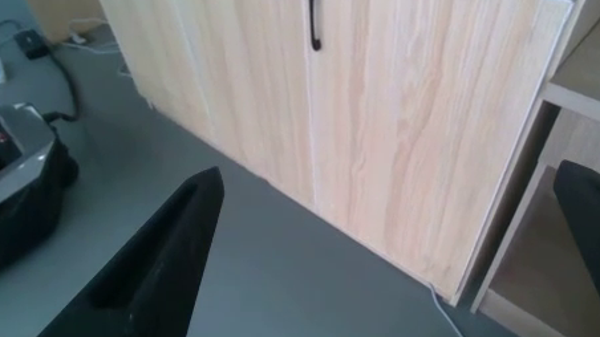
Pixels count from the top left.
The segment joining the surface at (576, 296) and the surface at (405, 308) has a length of 38.5 cm.
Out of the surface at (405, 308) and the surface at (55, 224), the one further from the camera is the surface at (55, 224).
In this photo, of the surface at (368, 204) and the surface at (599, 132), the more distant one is the surface at (368, 204).
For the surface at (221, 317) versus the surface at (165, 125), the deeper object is the surface at (165, 125).
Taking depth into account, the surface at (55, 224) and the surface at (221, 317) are 55.0 cm apart.
